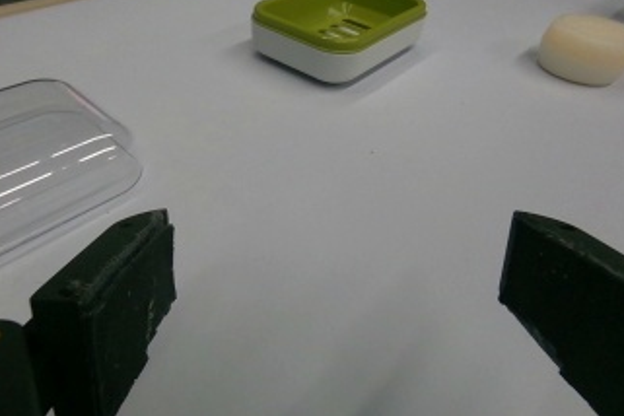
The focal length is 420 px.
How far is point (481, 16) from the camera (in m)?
0.435
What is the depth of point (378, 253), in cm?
20.4
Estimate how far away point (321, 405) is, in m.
0.152
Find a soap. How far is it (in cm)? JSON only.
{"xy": [588, 47], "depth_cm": 32.2}
